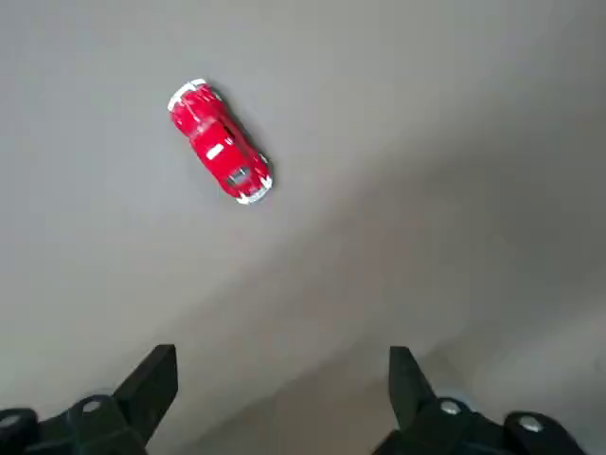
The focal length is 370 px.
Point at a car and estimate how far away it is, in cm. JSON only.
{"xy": [219, 142], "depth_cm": 31.1}
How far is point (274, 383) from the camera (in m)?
0.402
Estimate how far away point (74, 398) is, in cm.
43.1
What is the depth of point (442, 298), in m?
0.361
